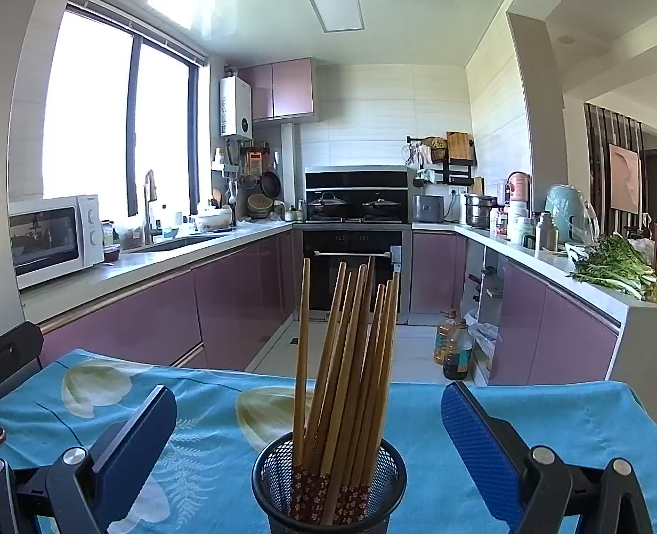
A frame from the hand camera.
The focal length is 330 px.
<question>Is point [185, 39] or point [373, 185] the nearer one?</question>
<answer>Point [185, 39]</answer>
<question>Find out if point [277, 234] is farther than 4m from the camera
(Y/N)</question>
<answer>N</answer>
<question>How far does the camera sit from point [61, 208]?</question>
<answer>0.72m</answer>
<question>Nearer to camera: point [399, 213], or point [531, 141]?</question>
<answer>Point [531, 141]</answer>
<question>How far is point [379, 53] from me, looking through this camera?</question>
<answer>2.39m</answer>
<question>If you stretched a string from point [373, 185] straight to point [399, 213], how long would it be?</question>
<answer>0.36m</answer>
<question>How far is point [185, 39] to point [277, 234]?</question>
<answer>1.65m</answer>
